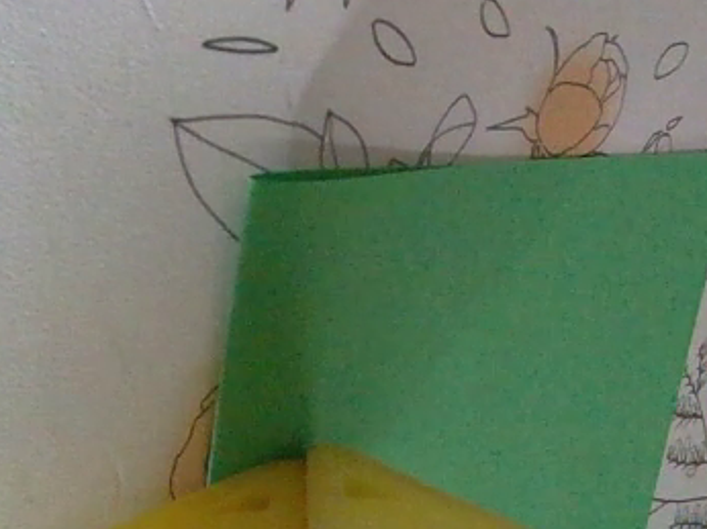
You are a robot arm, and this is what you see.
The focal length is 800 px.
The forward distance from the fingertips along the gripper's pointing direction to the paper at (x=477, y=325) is 19 millimeters.
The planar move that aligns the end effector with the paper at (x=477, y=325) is 23 millimeters to the right and 10 millimeters up.
